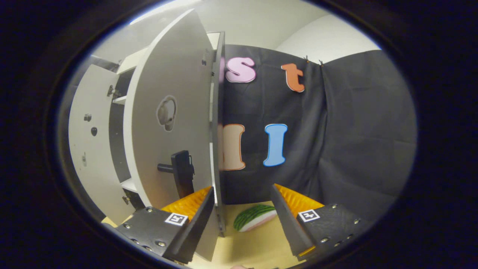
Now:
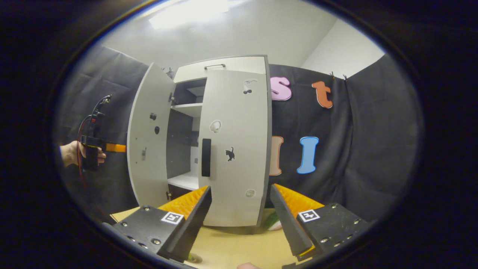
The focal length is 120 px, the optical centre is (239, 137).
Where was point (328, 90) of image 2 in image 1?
[300, 73]
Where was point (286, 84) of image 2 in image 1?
[250, 65]
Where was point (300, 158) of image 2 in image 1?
[266, 149]
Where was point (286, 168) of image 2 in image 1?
[249, 161]
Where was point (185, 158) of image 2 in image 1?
hidden
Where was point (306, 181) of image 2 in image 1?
[274, 174]
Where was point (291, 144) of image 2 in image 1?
[253, 133]
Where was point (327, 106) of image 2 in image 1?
[298, 90]
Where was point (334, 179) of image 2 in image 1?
[307, 170]
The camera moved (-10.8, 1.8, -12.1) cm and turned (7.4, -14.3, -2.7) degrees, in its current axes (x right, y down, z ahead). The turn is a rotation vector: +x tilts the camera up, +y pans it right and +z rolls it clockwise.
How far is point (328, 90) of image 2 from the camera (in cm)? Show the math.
In image 1: (300, 73)
Lens distortion: too large to triangulate
Depth ≈ 78.3 cm
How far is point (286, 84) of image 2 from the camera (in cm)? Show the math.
In image 1: (250, 65)
Lens distortion: too large to triangulate
Depth ≈ 84.2 cm
